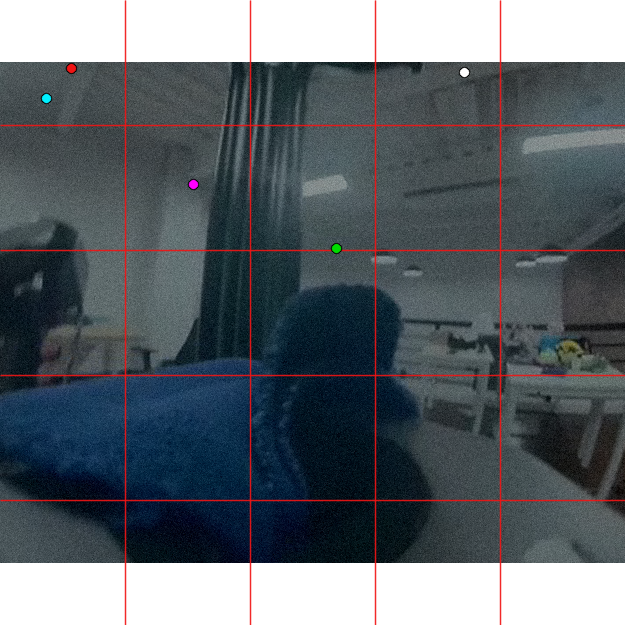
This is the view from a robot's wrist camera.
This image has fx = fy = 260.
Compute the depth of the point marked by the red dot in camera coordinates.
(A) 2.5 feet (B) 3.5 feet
B
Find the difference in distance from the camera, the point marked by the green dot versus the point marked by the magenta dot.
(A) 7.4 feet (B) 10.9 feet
A
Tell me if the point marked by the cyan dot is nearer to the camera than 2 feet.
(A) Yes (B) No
B
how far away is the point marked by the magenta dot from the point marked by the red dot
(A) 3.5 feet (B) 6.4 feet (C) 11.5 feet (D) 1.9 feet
B
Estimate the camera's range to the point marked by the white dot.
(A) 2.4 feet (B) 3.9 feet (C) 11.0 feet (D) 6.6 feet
B
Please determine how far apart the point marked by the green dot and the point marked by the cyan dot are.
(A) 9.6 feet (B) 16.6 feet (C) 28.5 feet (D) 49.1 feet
B
